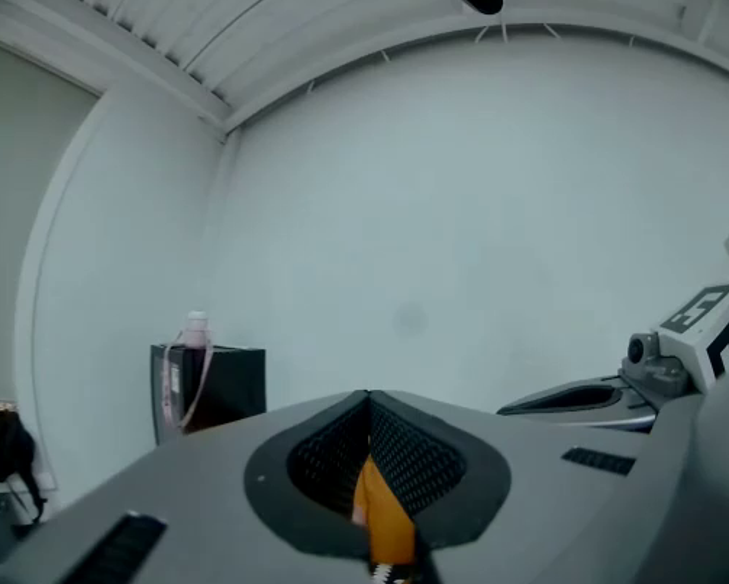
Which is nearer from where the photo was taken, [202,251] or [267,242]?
[267,242]

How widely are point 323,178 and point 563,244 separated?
41.05 inches

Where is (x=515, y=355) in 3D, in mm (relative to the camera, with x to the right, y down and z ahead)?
(467, 201, 588)

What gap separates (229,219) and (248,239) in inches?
12.40

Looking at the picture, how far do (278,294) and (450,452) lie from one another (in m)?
1.02

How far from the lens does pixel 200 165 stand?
123.3 cm

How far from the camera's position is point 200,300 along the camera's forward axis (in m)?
1.20

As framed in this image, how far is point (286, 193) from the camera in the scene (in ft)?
3.56

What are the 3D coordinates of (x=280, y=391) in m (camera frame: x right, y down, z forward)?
(-0.378, 0.454, 0.903)

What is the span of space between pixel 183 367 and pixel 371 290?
2.409 feet

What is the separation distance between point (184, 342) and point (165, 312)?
23.46 inches

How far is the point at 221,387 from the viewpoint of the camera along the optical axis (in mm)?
721

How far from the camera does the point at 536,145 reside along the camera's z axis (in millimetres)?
624

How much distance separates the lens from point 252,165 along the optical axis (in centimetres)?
128.4

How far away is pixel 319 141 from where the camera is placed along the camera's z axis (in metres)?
1.06

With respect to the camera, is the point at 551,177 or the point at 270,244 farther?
the point at 270,244

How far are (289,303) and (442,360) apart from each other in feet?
2.22

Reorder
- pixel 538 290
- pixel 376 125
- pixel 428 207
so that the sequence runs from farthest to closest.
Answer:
1. pixel 376 125
2. pixel 428 207
3. pixel 538 290

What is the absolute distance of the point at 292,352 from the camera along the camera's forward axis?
906 millimetres

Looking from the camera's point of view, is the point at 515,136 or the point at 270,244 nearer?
the point at 515,136

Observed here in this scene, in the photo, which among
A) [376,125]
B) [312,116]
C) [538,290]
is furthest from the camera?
[312,116]

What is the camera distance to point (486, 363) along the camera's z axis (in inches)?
24.39

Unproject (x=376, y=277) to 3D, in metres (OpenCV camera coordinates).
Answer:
(0.043, -0.054, 0.810)
